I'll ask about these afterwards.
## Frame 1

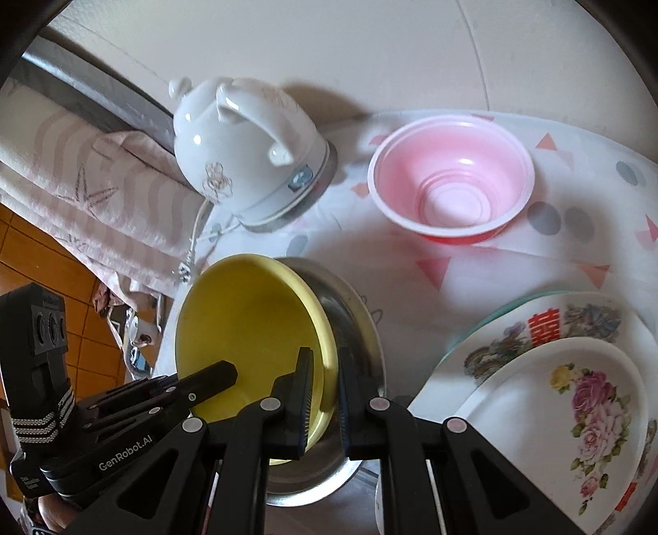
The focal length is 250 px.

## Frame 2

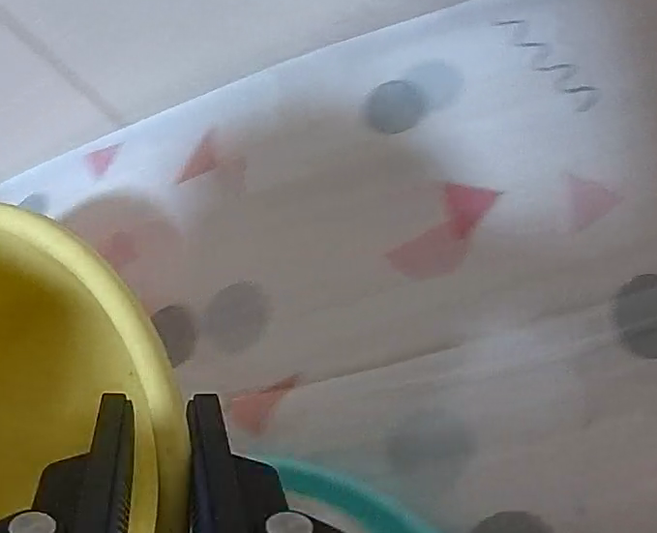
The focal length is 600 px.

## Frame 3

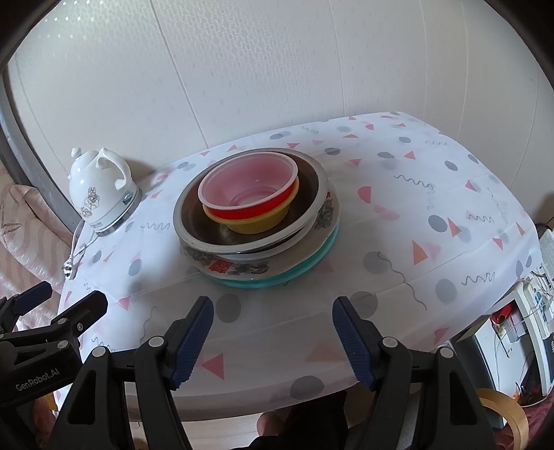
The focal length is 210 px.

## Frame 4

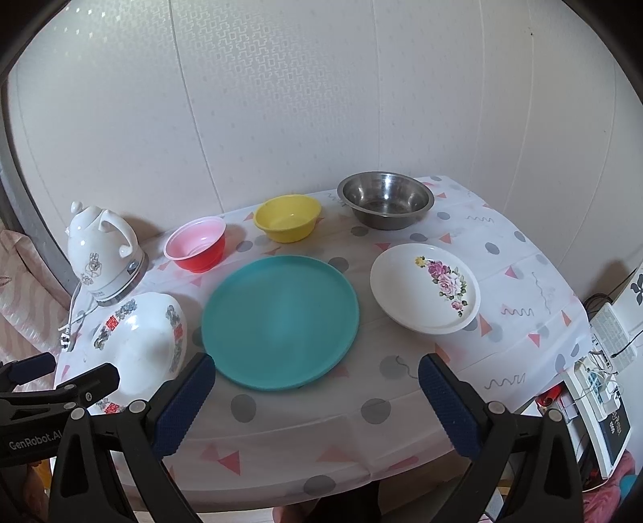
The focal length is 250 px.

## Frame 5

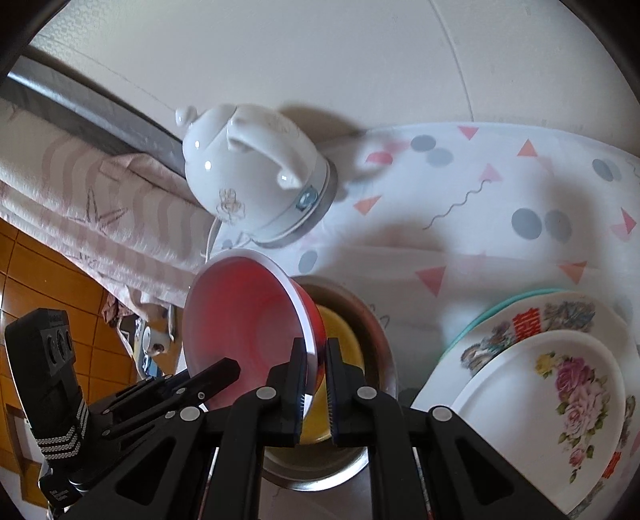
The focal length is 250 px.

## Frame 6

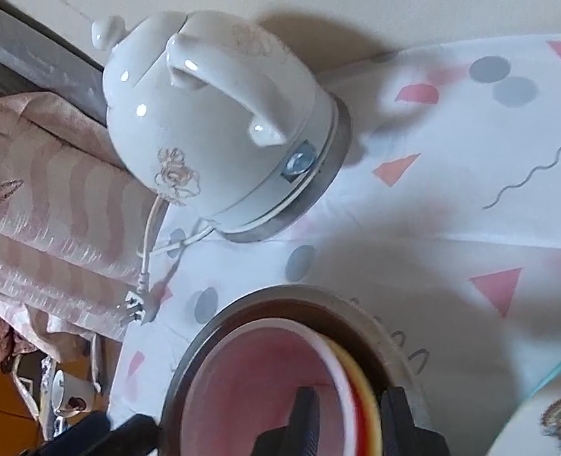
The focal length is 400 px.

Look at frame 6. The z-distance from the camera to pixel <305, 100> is 0.262 meters.
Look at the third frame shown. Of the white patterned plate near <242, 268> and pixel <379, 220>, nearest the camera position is the white patterned plate near <242, 268>.
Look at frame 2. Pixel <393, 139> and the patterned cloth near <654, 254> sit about 0.121 meters from each other.
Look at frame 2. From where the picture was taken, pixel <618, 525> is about 0.161 meters away.
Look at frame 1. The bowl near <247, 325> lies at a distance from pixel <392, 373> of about 0.104 meters.
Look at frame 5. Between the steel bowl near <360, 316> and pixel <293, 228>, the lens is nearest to the steel bowl near <360, 316>.
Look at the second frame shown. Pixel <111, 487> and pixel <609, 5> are 0.279 meters apart.
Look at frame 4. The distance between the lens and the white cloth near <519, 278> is 0.294 meters.
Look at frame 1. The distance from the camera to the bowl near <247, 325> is 0.167 meters.
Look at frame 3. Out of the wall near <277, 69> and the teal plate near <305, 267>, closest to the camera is the teal plate.
